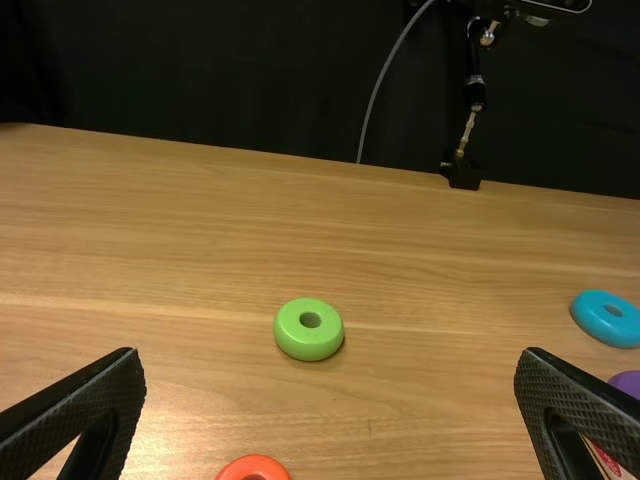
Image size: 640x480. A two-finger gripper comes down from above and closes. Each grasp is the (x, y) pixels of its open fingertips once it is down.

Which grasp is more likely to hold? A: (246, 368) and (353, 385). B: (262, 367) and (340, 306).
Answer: B

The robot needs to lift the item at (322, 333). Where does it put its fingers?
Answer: [[259, 326], [355, 344]]

